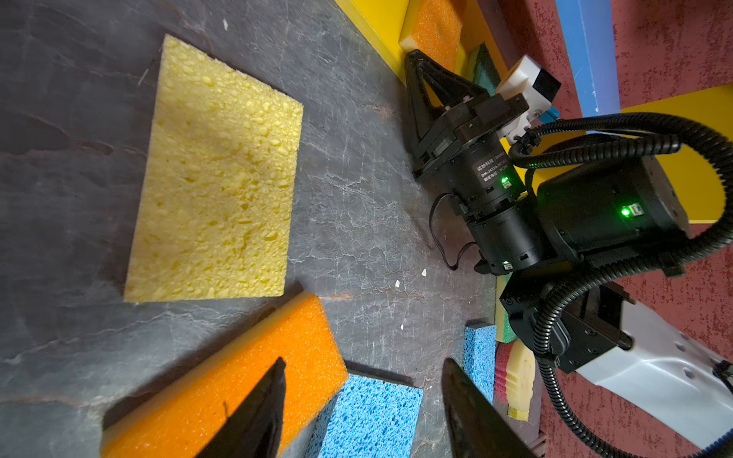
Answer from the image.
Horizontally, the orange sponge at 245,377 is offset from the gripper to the left.
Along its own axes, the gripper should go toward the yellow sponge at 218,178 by 77 millimeters to the left and 47 millimeters up.
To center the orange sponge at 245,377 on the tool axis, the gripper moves 66 millimeters to the left and 49 millimeters down.
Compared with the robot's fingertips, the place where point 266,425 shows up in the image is lower.
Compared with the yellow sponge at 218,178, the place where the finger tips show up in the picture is lower.
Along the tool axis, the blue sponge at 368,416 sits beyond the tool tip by 66 millimeters.
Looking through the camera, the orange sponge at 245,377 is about 146 millimeters away.
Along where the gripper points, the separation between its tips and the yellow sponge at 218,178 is 75 millimeters.
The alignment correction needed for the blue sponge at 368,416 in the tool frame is 6 millimeters to the right and 144 millimeters down.
